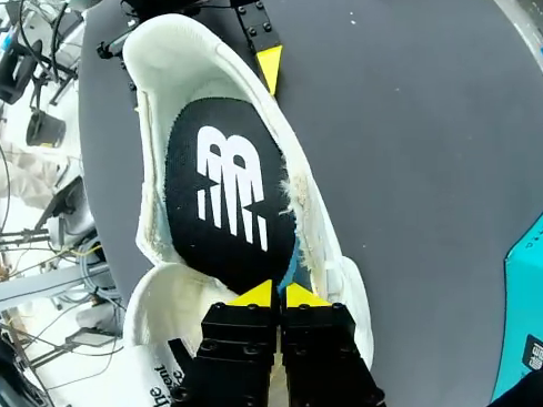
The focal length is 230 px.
### As seen in the photo, which lies farther from the camera: point (199, 73) or point (408, 357)? Reply in plain English.
Comparing how far point (199, 73) and point (408, 357) are from the camera, the farther is point (408, 357).

### Okay, point (138, 77) versus point (416, 373): which one's closer to the camera? Reply in plain English.
Checking point (138, 77) against point (416, 373), the one with less depth is point (138, 77).

### depth of point (373, 10) relative to point (109, 56), how much more
Reply in plain English.
The distance from the camera to point (373, 10) exceeds that to point (109, 56) by 4.1 cm.

### I need the actual distance from point (199, 73) to point (416, 373), not the on-screen one. Reply in plain English.
The distance of point (199, 73) from point (416, 373) is about 33.5 cm.

### Measure the straight-line distance from point (324, 110) to point (373, 10). Reply in plain English.
Point (324, 110) and point (373, 10) sit about 14.7 cm from each other.

### Estimate the distance from the camera to point (324, 110). Reply in plain English.
The camera is separated from point (324, 110) by 18.2 cm.

